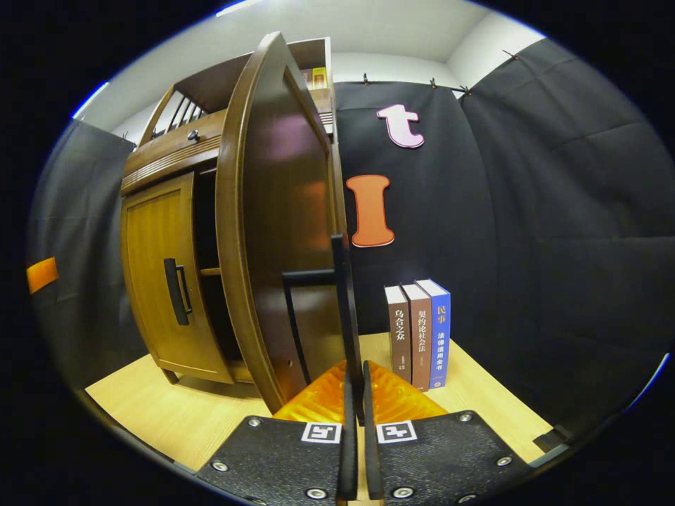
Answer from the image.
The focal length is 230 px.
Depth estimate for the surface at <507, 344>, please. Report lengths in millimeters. 474 millimeters
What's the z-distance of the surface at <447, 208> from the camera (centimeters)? 44.7 centimeters
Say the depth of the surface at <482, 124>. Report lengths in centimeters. 46.1 centimeters
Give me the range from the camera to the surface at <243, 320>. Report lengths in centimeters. 8.4 centimeters
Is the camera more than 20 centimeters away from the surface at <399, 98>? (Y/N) Y
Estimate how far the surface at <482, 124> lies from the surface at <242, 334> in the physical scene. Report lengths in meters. 0.770 meters
